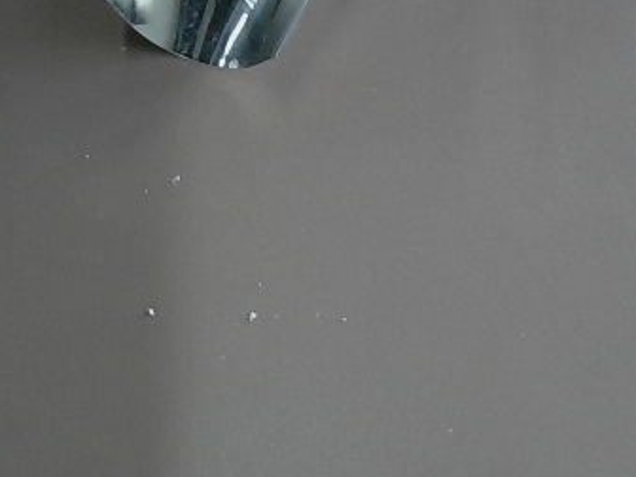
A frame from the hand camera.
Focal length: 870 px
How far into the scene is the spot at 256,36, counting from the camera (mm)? Maybe 320mm.
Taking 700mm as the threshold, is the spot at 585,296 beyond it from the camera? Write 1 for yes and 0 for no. 0
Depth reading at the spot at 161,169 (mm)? Around 345mm.
